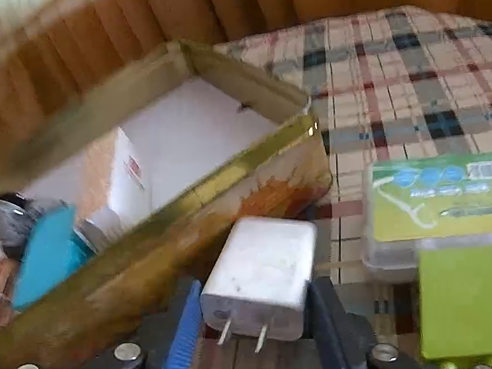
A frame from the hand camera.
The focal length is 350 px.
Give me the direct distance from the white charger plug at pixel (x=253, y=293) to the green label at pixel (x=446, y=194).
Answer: 8.5cm
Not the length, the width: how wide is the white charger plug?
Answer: 3.3cm
